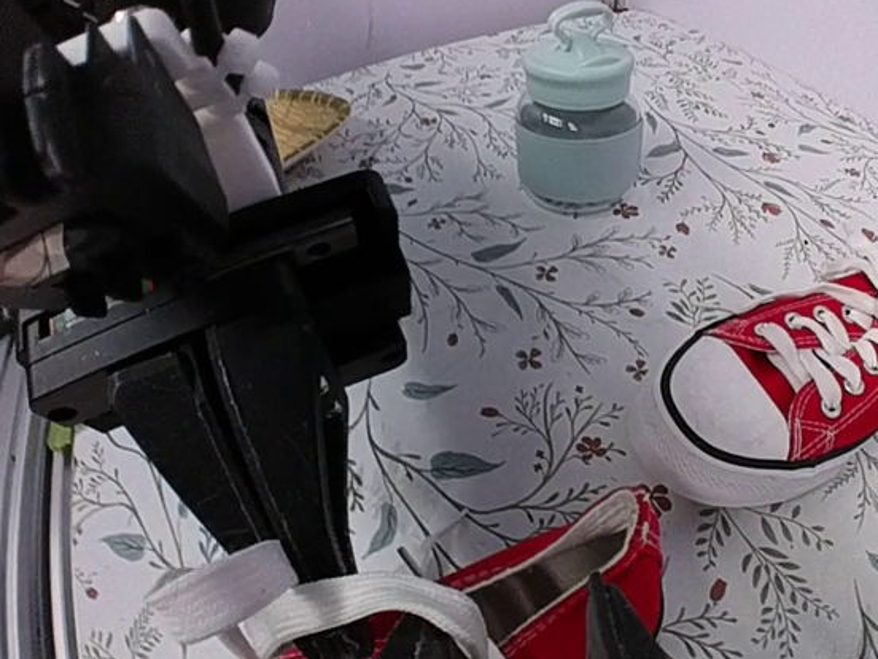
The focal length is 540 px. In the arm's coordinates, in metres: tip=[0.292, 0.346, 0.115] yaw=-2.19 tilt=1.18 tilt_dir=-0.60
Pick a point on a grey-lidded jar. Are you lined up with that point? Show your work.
Grey-lidded jar: pixel (578, 115)
Spot straight below the gripper: (529, 649)
Error right in the image ≈ 0.039 m
Error up in the image ≈ 0.265 m
Image right, in the arm's axes = (cos(yaw), sin(yaw)) = (cos(-2.19), sin(-2.19)) = (-0.580, -0.814)
Image up, in the arm's axes = (-sin(yaw), cos(yaw)) = (0.814, -0.580)
Move = error right × image right + error up × image up = 0.039 × (-0.580, -0.814) + 0.265 × (0.814, -0.580) = (0.193, -0.185) m
Goal = tip + move = (0.292, 0.346) + (0.193, -0.185) = (0.485, 0.161) m
Distance to move = √(0.193² + (-0.185)²) = 0.267 m
Lined up (within 0.02 m)? 0.267 ≥ 0.02, so no
